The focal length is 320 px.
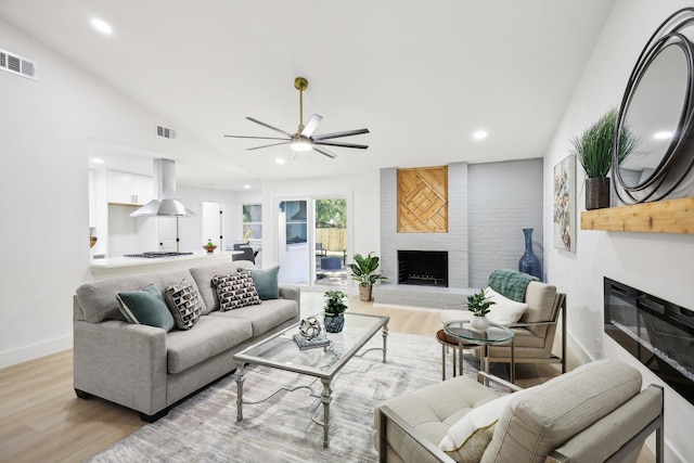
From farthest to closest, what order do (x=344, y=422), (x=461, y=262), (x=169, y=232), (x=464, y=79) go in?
(x=169, y=232)
(x=461, y=262)
(x=464, y=79)
(x=344, y=422)

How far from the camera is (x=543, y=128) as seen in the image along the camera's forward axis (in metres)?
4.14

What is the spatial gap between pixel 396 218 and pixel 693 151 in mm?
4348

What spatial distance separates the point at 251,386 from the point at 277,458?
2.98 feet

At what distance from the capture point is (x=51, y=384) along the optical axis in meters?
2.69

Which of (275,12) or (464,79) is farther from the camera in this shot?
(464,79)

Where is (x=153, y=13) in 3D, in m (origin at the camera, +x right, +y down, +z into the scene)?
(-1.81, -2.04, 2.96)

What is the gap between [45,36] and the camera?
335 cm

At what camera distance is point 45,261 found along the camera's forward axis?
342 cm

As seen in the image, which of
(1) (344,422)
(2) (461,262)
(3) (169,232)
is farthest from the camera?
(3) (169,232)

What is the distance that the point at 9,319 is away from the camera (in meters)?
3.15

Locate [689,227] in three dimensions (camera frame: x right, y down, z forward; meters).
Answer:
(1.38, -0.02, 1.27)

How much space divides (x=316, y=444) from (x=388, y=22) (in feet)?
10.7

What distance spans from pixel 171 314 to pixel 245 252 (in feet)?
16.0

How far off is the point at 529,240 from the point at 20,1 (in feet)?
21.6

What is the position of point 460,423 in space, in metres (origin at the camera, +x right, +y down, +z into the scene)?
(0.40, 0.68, 1.13)

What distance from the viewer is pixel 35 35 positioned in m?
3.33

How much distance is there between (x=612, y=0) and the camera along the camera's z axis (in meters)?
2.35

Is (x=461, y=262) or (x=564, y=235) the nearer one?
(x=564, y=235)

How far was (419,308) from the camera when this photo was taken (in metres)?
5.12

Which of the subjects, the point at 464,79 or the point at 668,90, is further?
the point at 464,79

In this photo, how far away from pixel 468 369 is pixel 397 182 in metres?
3.60

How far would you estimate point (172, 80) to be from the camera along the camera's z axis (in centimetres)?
390
